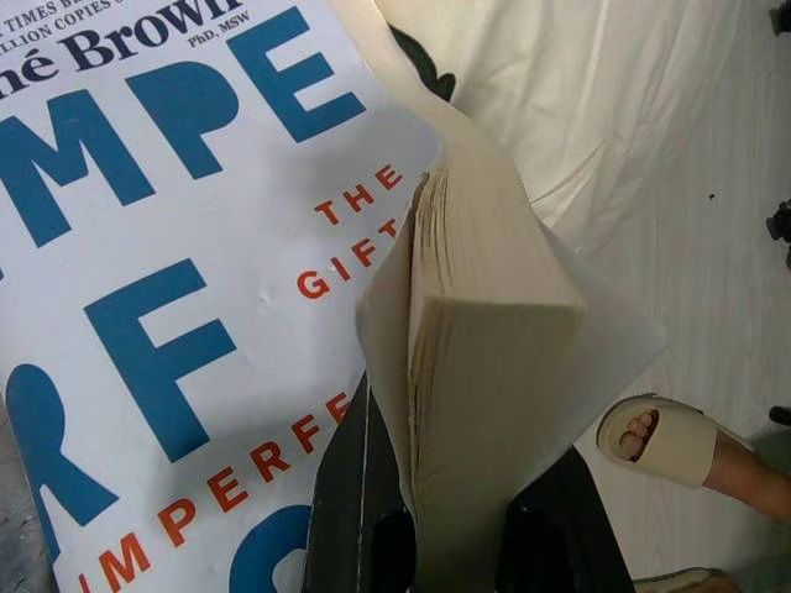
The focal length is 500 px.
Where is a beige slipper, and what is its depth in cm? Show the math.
Pixel: (676, 454)
Edge pixels: (663, 476), (685, 404)
Span in the image = sqrt((685 - 663)^2 + (476 - 404)^2) = 75 px
Actual span: about 10.6 cm
Distance from the camera = focal length * actual span / span in the image = 500 * 10.6 / 75 = 70.7 cm
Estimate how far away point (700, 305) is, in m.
0.776
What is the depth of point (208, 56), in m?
0.137
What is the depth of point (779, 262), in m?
0.807
